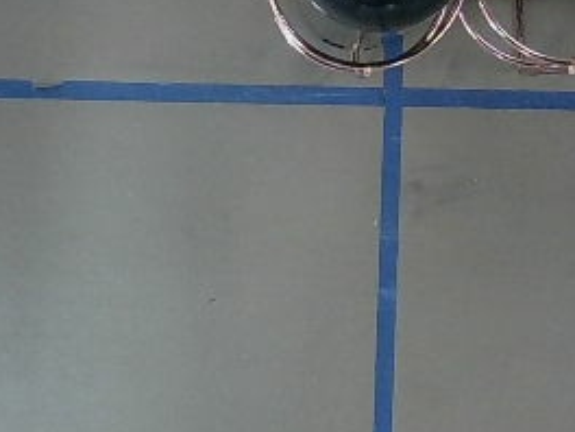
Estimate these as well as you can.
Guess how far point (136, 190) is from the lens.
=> From the lens, point (136, 190) is about 53.0 centimeters away.
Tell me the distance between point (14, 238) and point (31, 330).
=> The distance separating point (14, 238) and point (31, 330) is roughly 4.9 centimeters.
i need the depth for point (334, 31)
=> Looking through the camera, point (334, 31) is about 51.4 centimeters away.
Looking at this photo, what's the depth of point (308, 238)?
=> The z-distance from the camera to point (308, 238) is 53.1 centimeters.
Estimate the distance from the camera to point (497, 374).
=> Seen from the camera, point (497, 374) lies at a depth of 53.7 centimeters.
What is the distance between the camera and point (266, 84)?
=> The depth at point (266, 84) is 52.1 centimeters.
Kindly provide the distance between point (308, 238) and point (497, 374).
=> Measured point to point, point (308, 238) and point (497, 374) are 12.3 centimeters apart.
